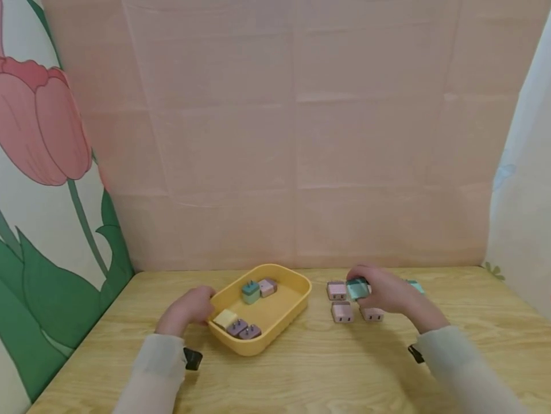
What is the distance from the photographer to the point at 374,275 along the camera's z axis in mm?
506

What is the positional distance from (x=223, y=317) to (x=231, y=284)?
8.0cm

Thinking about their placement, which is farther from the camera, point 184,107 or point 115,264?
point 115,264

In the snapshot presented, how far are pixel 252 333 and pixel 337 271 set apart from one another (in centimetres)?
35.7

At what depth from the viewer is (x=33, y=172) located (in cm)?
49.8

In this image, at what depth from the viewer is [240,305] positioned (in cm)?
65.8

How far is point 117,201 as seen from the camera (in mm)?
715

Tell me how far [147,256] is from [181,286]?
0.15m

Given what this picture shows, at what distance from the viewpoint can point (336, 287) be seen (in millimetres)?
693

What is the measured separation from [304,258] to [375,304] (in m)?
0.31

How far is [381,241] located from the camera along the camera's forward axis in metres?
0.76

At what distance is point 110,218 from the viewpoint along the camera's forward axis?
707 mm

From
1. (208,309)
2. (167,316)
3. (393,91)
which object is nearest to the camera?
(167,316)

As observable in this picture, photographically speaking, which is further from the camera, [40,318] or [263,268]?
[263,268]

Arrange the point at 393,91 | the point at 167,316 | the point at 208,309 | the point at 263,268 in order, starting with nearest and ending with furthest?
the point at 167,316 → the point at 208,309 → the point at 393,91 → the point at 263,268

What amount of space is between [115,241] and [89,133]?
30.8cm

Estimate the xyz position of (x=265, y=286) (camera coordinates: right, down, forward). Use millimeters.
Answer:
(-26, 224, 691)

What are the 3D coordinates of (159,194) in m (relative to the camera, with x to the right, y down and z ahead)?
(-0.297, -0.035, 0.689)

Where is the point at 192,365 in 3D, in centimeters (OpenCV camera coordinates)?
(-14.2, 29.8, 46.0)

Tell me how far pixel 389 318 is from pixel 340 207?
11.87 inches

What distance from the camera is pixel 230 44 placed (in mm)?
556

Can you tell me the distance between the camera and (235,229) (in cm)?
74.4

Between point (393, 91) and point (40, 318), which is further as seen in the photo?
point (393, 91)
